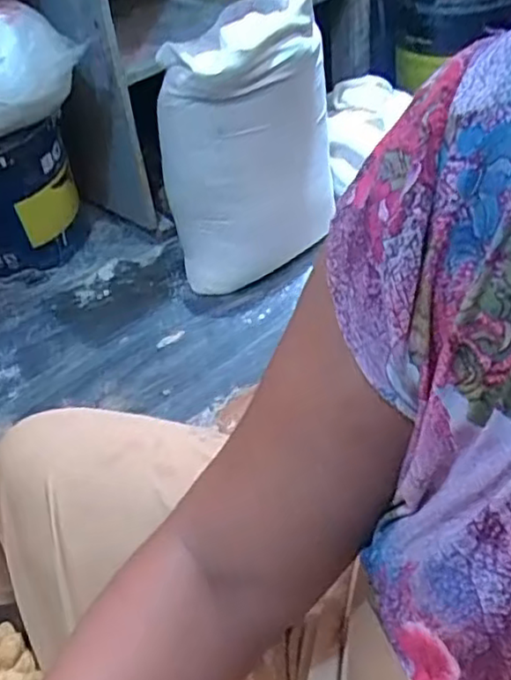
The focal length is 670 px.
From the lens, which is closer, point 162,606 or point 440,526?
point 440,526

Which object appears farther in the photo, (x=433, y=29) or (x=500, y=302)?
(x=433, y=29)

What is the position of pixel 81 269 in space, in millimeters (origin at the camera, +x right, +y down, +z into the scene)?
(-358, -143, 1383)

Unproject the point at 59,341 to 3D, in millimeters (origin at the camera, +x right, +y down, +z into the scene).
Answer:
(-369, 3, 1260)

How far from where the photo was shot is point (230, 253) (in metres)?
1.25

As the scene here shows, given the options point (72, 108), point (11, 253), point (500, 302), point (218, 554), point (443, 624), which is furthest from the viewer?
point (11, 253)

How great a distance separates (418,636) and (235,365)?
90.5cm

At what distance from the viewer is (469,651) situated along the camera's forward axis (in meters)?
0.27

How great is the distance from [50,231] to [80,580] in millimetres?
1014

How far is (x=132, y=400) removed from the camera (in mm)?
1157

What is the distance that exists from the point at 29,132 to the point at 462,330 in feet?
3.48

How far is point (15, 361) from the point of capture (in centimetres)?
121.7

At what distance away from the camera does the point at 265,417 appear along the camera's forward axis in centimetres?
33.2

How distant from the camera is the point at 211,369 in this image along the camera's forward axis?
1.18 metres

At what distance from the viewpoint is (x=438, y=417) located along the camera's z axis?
26.0 cm

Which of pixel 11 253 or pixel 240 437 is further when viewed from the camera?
pixel 11 253

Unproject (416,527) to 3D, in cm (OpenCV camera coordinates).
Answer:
(7.1, 8.3, 29.6)

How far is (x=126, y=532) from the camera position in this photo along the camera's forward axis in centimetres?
48.0

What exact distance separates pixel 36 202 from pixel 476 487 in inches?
45.40

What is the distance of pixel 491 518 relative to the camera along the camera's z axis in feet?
0.82

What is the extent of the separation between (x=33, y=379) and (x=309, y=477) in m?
0.99

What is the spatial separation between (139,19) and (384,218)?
46.96 inches

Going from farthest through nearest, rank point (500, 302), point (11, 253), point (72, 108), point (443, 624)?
1. point (11, 253)
2. point (72, 108)
3. point (443, 624)
4. point (500, 302)
